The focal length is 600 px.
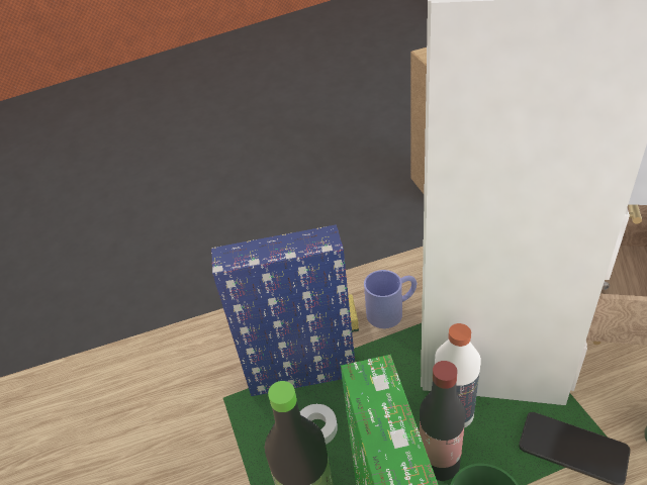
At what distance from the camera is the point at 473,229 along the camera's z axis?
0.753 m

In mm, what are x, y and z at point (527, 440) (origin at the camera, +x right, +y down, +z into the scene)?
(304, 295, 918)

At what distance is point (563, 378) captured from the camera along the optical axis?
91.9cm

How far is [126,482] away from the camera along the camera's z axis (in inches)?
36.64

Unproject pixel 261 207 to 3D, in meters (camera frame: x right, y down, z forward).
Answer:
(-0.255, -0.143, 2.458)

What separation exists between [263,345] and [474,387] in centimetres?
32.1

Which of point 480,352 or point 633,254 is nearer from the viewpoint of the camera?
point 480,352

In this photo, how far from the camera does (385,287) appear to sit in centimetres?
112.5

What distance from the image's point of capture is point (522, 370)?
0.923 m

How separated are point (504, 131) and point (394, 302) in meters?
0.476

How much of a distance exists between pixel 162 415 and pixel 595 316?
696mm

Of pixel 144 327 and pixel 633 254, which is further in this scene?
pixel 144 327

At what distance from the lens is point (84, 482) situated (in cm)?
93.7

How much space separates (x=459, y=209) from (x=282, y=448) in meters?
0.354

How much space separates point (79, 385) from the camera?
3.531 ft

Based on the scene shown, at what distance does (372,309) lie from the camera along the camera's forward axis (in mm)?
1085

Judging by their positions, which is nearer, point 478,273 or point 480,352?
point 478,273
